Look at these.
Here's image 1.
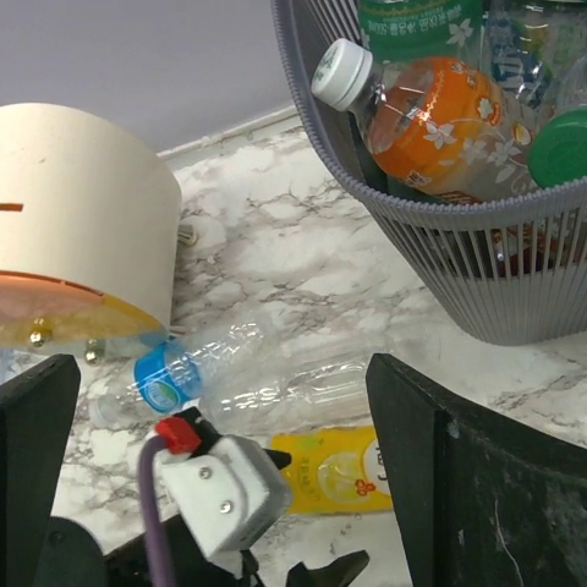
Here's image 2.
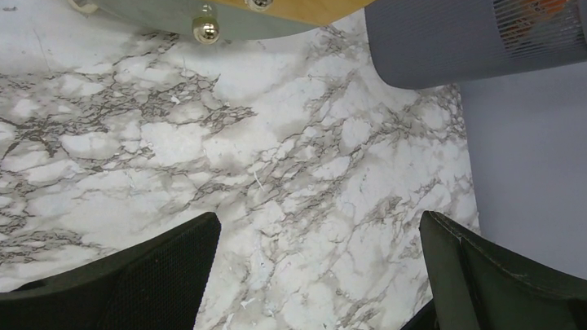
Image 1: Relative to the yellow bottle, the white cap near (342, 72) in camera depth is closer.
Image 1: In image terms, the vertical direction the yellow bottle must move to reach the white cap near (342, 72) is up.
